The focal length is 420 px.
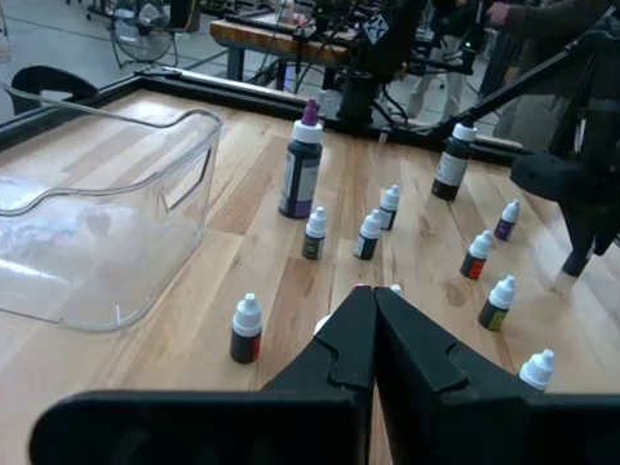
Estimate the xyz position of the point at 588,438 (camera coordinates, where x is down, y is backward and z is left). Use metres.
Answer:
(0.018, -0.034, -0.024)

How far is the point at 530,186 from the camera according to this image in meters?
0.363

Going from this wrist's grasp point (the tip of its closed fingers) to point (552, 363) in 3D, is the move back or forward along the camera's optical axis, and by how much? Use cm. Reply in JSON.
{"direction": "forward", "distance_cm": 13.9}

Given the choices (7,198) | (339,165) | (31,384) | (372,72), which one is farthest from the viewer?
(372,72)

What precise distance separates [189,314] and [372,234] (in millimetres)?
173

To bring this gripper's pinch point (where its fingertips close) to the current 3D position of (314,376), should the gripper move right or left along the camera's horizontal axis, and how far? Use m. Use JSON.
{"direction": "left", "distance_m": 0.017}

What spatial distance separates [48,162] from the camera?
0.457m

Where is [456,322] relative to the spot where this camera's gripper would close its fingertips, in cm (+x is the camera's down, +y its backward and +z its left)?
(5.3, -22.3, -10.1)

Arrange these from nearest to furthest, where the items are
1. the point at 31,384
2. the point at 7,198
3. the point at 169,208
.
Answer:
the point at 31,384
the point at 169,208
the point at 7,198

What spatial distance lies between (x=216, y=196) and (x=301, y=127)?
0.123 metres

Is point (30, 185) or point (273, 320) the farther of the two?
point (30, 185)

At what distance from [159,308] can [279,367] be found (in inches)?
3.79

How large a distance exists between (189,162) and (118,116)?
0.333 meters

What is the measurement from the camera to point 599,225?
0.391 metres

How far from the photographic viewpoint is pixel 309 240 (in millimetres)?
370

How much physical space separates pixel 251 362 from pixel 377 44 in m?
0.517

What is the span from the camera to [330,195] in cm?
49.6

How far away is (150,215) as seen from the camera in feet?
0.877

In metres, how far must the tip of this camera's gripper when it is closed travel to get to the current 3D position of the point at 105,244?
0.254

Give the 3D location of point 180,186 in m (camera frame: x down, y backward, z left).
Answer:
(-0.031, -0.293, 0.088)

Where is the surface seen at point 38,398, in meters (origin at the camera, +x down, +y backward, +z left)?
(0.087, -0.228, 0.142)

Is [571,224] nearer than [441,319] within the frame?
No

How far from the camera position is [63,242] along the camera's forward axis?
0.345 m

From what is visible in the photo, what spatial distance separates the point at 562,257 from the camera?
454 millimetres

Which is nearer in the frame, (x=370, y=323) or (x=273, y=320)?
(x=370, y=323)

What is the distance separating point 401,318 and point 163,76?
78.0cm

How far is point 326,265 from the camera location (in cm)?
37.2
